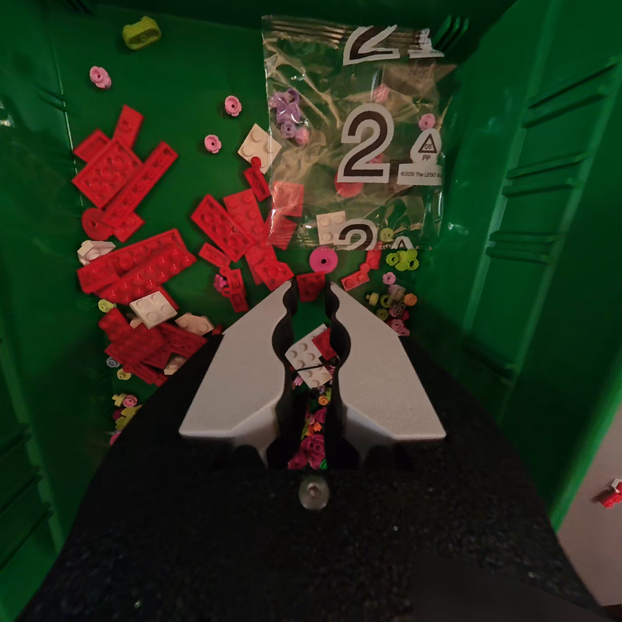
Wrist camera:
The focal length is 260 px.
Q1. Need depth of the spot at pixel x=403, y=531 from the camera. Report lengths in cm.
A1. ~4.5 centimeters

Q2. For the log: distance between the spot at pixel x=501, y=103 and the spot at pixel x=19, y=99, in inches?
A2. ~7.5 inches

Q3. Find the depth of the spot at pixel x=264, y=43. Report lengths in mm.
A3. ~109 millimeters

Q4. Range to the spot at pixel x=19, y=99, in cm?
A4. ~10.2 centimeters

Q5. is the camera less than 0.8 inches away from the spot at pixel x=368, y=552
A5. no

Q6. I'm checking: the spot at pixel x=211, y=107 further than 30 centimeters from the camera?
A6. no

